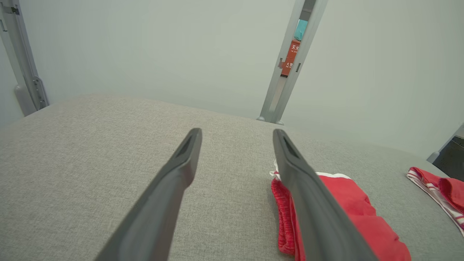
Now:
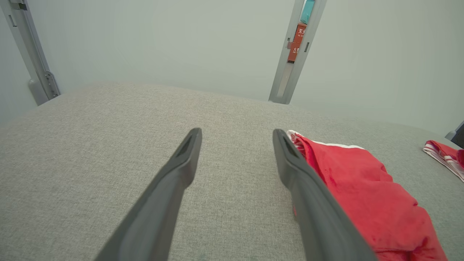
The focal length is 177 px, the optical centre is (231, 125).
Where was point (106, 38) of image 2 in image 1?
[100, 48]
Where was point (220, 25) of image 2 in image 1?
[215, 42]
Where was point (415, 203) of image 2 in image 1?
[396, 238]
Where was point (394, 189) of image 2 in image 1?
[376, 224]
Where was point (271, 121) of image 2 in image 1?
[260, 144]
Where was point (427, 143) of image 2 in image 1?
[411, 169]
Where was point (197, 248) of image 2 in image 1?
out of view
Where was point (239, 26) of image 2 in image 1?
[233, 44]
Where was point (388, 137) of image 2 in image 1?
[373, 162]
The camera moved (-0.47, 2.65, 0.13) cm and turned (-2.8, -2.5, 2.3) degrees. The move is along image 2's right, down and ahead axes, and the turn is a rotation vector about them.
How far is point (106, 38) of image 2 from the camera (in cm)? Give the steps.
Match in image 1: (100, 48)
Lens distortion: too large to triangulate
Depth ~ 66.6 cm
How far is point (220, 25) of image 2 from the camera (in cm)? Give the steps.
Match in image 1: (215, 42)
Lens distortion: small
Without the rotation = (215, 42) rotated by (2.8, 2.5, -2.3) degrees = (219, 32)
Parallax in y = 32 - 25 = 7 px, too small to triangulate
Depth ~ 63.5 cm
